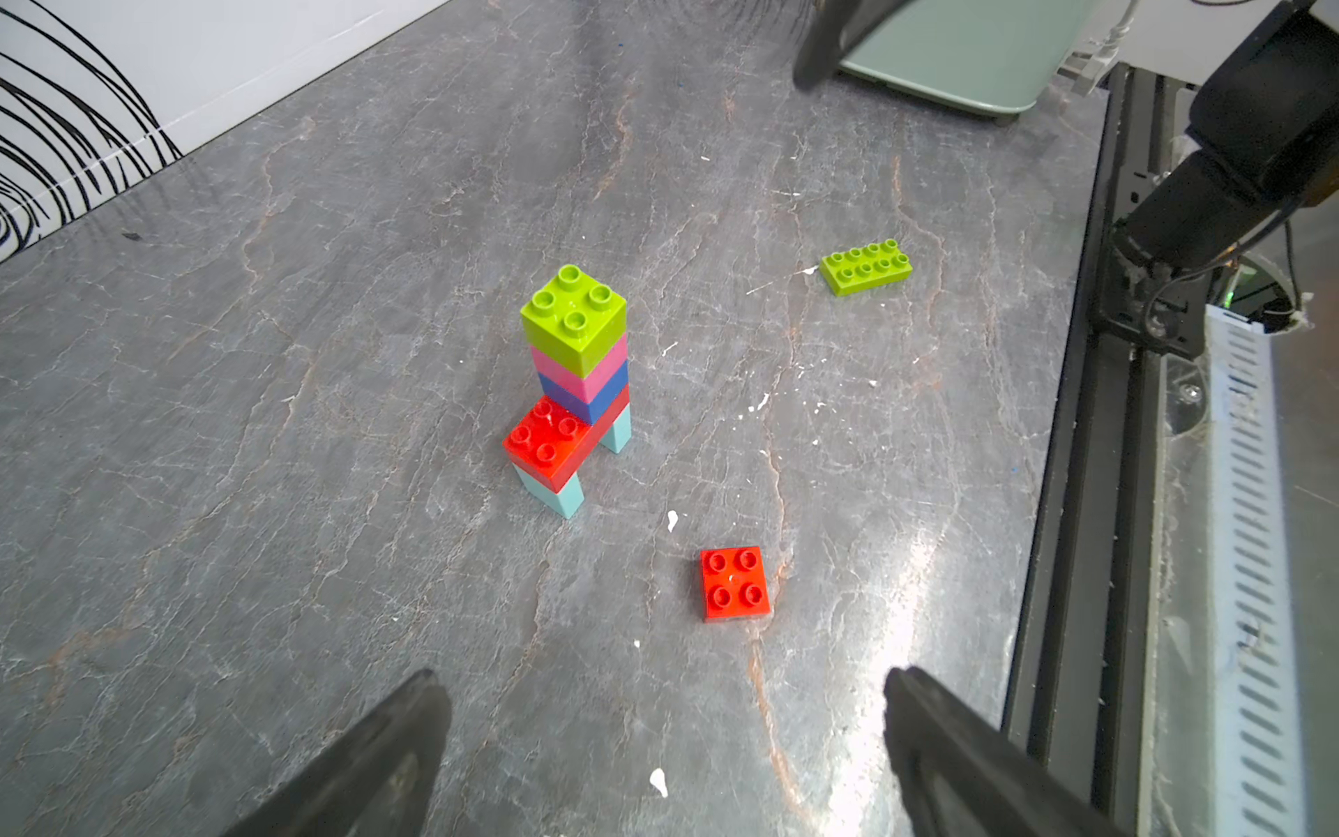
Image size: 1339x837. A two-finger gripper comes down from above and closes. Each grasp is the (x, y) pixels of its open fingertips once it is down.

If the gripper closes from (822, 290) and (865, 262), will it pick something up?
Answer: No

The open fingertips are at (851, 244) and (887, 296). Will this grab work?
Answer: Yes

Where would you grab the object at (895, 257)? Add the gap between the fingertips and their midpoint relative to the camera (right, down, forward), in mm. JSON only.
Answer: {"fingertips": [[847, 246], [881, 296]], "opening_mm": 52, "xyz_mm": [155, -110, 365]}

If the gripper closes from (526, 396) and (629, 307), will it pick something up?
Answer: Yes

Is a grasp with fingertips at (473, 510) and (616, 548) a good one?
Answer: No

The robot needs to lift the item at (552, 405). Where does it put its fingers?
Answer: [[492, 350], [643, 397]]

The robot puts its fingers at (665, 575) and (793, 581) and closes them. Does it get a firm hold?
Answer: Yes

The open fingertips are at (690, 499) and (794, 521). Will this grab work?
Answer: No

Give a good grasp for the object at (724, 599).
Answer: [[681, 590], [779, 585]]

